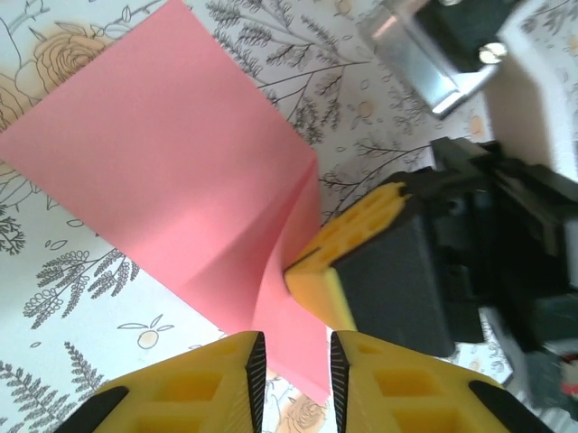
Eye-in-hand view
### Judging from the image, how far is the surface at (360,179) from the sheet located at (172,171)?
roughly 10.2 cm

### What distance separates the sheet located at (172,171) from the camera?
roughly 15.4 cm

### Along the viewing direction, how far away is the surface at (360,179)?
roughly 19.9 cm

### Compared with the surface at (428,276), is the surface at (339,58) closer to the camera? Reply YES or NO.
NO

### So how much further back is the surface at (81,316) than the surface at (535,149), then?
roughly 3.0 cm

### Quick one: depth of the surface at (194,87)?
roughly 15.6 cm

